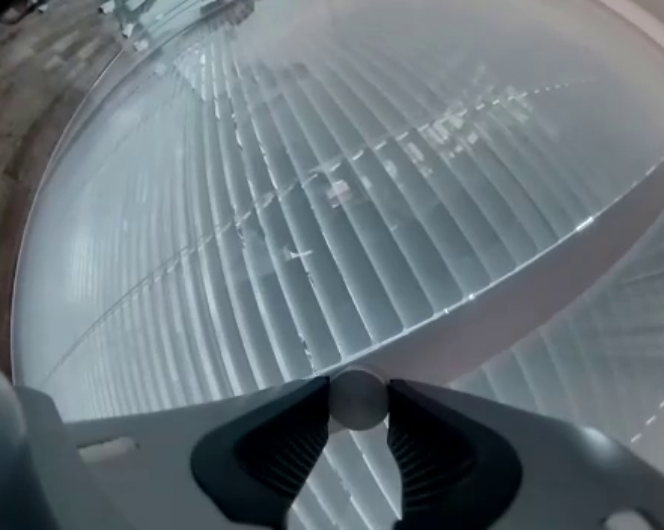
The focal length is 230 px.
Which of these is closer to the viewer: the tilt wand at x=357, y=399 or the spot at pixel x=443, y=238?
tilt wand at x=357, y=399
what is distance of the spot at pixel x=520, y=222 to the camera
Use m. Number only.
0.152
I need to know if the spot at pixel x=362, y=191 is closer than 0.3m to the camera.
Yes.
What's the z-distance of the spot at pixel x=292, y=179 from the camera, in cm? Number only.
21.6
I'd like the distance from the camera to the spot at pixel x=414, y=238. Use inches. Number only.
6.7
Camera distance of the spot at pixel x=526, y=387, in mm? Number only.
120
